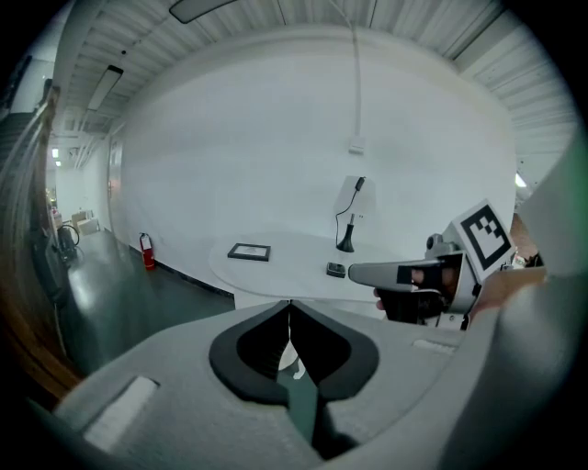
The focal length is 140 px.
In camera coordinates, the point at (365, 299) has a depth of 35.1cm.
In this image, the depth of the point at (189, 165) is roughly 93.1cm.
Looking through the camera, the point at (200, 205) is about 99.7cm away.
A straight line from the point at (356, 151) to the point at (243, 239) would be 81.2cm long.
